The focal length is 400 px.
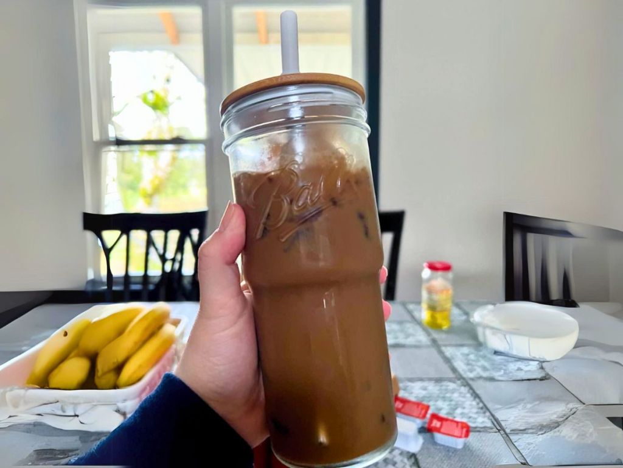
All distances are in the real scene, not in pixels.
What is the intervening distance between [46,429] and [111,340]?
143mm

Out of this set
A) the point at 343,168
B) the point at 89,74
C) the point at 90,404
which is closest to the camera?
the point at 343,168

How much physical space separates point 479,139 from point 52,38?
2.35 feet

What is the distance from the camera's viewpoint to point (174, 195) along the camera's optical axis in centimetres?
71

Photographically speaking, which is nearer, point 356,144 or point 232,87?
point 356,144

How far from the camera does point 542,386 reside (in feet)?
2.10

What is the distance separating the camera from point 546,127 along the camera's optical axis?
2.29 ft

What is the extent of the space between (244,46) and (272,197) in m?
0.50

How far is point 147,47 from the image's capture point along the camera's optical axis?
0.67 meters

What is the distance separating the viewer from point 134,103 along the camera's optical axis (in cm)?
68

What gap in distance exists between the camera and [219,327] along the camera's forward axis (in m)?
0.39

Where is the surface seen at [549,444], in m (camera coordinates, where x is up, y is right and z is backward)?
(-0.28, 0.32, -0.53)

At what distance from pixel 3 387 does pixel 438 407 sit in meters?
0.63

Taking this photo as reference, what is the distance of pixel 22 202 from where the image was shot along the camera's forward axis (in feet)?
1.95

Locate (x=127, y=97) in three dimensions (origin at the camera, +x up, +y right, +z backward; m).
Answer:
(0.23, -0.31, -0.67)

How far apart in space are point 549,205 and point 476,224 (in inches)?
4.9

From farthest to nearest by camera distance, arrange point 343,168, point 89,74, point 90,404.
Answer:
1. point 89,74
2. point 90,404
3. point 343,168

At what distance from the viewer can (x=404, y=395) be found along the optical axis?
0.61 metres

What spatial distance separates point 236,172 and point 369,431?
239 millimetres

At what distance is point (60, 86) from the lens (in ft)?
2.01

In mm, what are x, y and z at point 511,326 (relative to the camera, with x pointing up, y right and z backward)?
(-166, 359, -713)

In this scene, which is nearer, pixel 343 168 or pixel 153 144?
pixel 343 168

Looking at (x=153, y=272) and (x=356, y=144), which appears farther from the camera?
(x=153, y=272)
